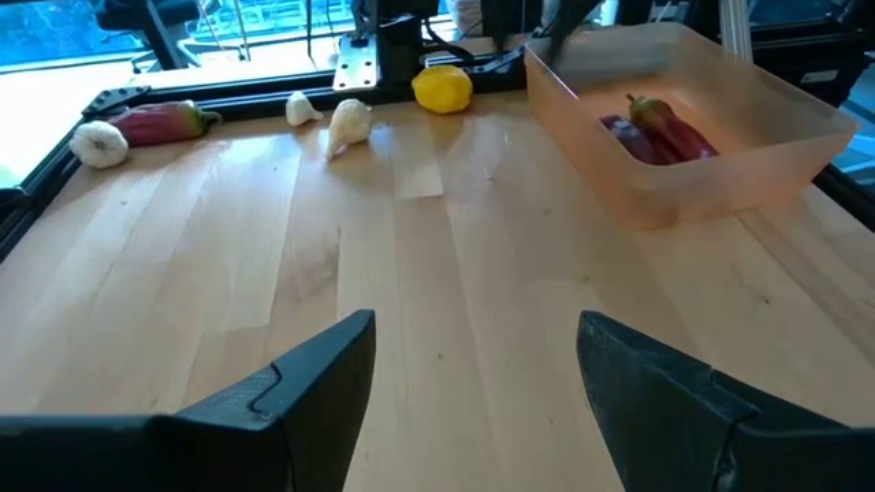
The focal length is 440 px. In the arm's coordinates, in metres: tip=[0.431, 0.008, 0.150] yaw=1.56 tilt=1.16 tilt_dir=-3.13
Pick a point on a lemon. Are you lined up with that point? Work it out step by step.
Lemon: pixel (443, 89)
Spot straight below the gripper: below the image
Error right in the image ≈ -0.016 m
Error up in the image ≈ 0.413 m
Image right, in the arm's axes = (cos(yaw), sin(yaw)) = (cos(1.56), sin(1.56)) = (0.011, 1.000)
Image up, in the arm's axes = (-sin(yaw), cos(yaw)) = (-1.000, 0.011)
Move = error right · image right + error up · image up = -0.016 · (0.011, 1.000) + 0.413 · (-1.000, 0.011) = (-0.413, -0.011) m
Goal = tip + move = (0.431, 0.008) + (-0.413, -0.011) = (0.018, -0.003) m
Length of the move = √((-0.413)² + (-0.011)²) = 0.413 m
Lined up (within 0.02 m)? 0.413 ≥ 0.02, so no
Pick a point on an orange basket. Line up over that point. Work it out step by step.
Orange basket: pixel (766, 151)
Spot straight below the gripper: below the image
Error right in the image ≈ 0.225 m
Error up in the image ≈ 0.220 m
Image right, in the arm's axes = (cos(yaw), sin(yaw)) = (cos(1.56), sin(1.56)) = (0.011, 1.000)
Image up, in the arm's axes = (-sin(yaw), cos(yaw)) = (-1.000, 0.011)
Move = error right · image right + error up · image up = 0.225 · (0.011, 1.000) + 0.220 · (-1.000, 0.011) = (-0.218, 0.227) m
Goal = tip + move = (0.431, 0.008) + (-0.218, 0.227) = (0.213, 0.235) m
Length of the move = √((-0.218)² + 0.227²) = 0.315 m
Lined up to begin with (within 0.02 m)? 0.315 ≥ 0.02, so no
